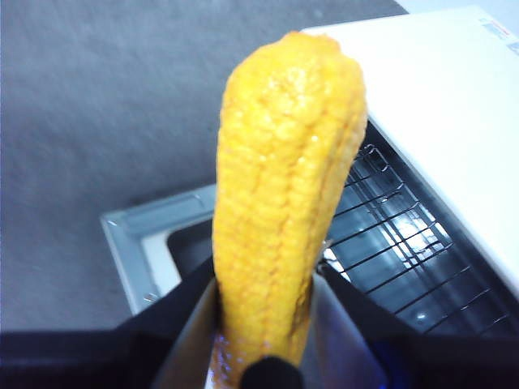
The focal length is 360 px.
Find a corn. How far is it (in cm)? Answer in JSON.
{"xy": [284, 186], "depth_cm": 8.9}
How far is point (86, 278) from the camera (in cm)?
33.1
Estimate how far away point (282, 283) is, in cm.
9.9
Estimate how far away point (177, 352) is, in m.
0.078
